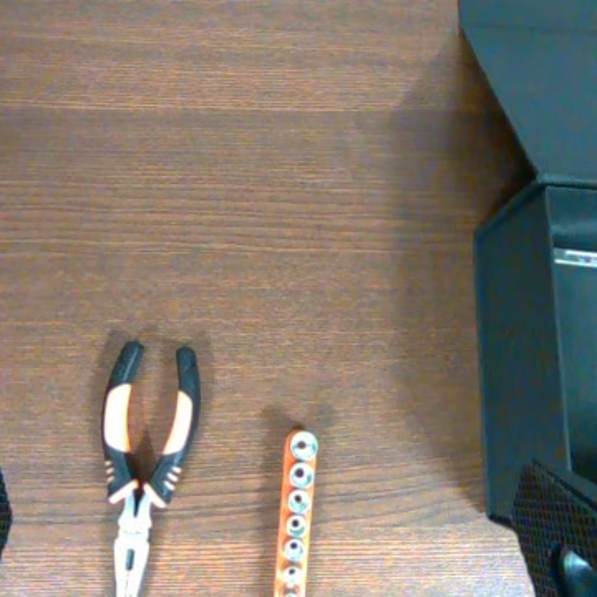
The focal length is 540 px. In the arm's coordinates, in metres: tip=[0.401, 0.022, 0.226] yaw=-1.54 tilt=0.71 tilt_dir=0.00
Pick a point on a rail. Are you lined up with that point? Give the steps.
Rail: pixel (294, 514)
Going straight down, the gripper lands at: (252, 452)
Error right in the picture: about 0.024 m
Error up in the picture: about -0.033 m
Picture right, in the arm's axes = (cos(yaw), sin(yaw)) = (cos(-1.54), sin(-1.54)) = (0.031, -1.000)
Picture up, in the arm's axes = (-sin(yaw), cos(yaw)) = (1.000, 0.031)
Move = error right * picture right + error up * picture up = 0.024 * (0.031, -1.000) + (-0.033) * (1.000, 0.031) = (-0.032, -0.025) m
New position = tip + move = (0.401, 0.022) + (-0.032, -0.025) = (0.369, -0.003) m
Distance to move = sqrt((-0.032)^2 + (-0.025)^2) = 0.041 m
Lined up (within 0.02 m)? 0.041 >= 0.02, so no
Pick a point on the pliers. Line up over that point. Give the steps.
Pliers: pixel (118, 415)
Going straight down, the gripper lands at: (252, 452)
Error right in the picture: about -0.076 m
Error up in the picture: about 0.020 m
Picture right, in the arm's axes = (cos(yaw), sin(yaw)) = (cos(-1.54), sin(-1.54)) = (0.031, -1.000)
Picture up, in the arm's axes = (-sin(yaw), cos(yaw)) = (1.000, 0.031)
Move = error right * picture right + error up * picture up = -0.076 * (0.031, -1.000) + 0.020 * (1.000, 0.031) = (0.018, 0.077) m
New position = tip + move = (0.401, 0.022) + (0.018, 0.077) = (0.419, 0.099) m
Distance to move = sqrt(0.018^2 + 0.077^2) = 0.079 m
Lined up to begin with (within 0.02 m)? 0.079 >= 0.02, so no
